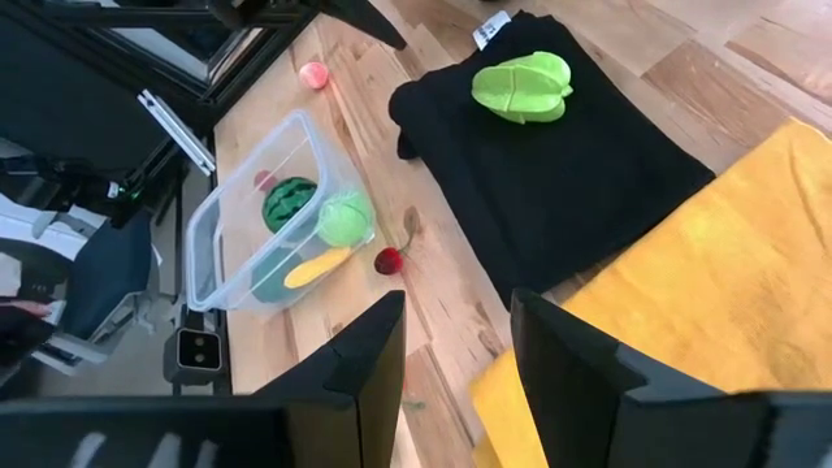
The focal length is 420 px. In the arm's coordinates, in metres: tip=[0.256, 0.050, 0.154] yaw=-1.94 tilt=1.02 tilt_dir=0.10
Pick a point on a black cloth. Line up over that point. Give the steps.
Black cloth: at (562, 187)
Going straight down, the gripper lands at: (621, 387)
Error right in the picture ≈ -0.009 m
Error up in the picture ≈ 0.125 m
Picture right, in the arm's axes = (cos(yaw), sin(yaw)) = (cos(-1.94), sin(-1.94)) = (-0.361, -0.933)
Picture up, in the arm's axes = (-sin(yaw), cos(yaw)) = (0.933, -0.361)
Move = error right × picture right + error up × picture up = -0.009 × (-0.361, -0.933) + 0.125 × (0.933, -0.361) = (0.120, -0.037) m
Target = tip + move = (0.256, 0.050) + (0.120, -0.037) = (0.376, 0.013) m
Length of the move = √(0.120² + (-0.037)²) = 0.126 m
Lined up before moving (within 0.02 m)? 0.126 ≥ 0.02, so no
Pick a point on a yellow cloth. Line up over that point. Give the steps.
Yellow cloth: at (711, 297)
Going straight down, the gripper lands at: (621, 387)
Error right in the picture ≈ 0.053 m
Error up in the picture ≈ 0.039 m
Picture right, in the arm's axes = (cos(yaw), sin(yaw)) = (cos(-1.94), sin(-1.94)) = (-0.361, -0.933)
Picture up, in the arm's axes = (-sin(yaw), cos(yaw)) = (0.933, -0.361)
Move = error right × picture right + error up × picture up = 0.053 × (-0.361, -0.933) + 0.039 × (0.933, -0.361) = (0.017, -0.064) m
Target = tip + move = (0.256, 0.050) + (0.017, -0.064) = (0.273, -0.014) m
Length of the move = √(0.017² + (-0.064)²) = 0.066 m
Lined up before moving (within 0.02 m)? 0.066 ≥ 0.02, so no
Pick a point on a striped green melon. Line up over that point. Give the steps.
Striped green melon: at (290, 195)
Going straight down, the gripper lands at: (621, 387)
Error right in the picture ≈ -0.227 m
Error up in the picture ≈ 0.173 m
Picture right, in the arm's axes = (cos(yaw), sin(yaw)) = (cos(-1.94), sin(-1.94)) = (-0.361, -0.933)
Picture up, in the arm's axes = (-sin(yaw), cos(yaw)) = (0.933, -0.361)
Move = error right × picture right + error up × picture up = -0.227 × (-0.361, -0.933) + 0.173 × (0.933, -0.361) = (0.243, 0.149) m
Target = tip + move = (0.256, 0.050) + (0.243, 0.149) = (0.499, 0.199) m
Length of the move = √(0.243² + 0.149²) = 0.285 m
Lined up before moving (within 0.02 m)? 0.285 ≥ 0.02, so no
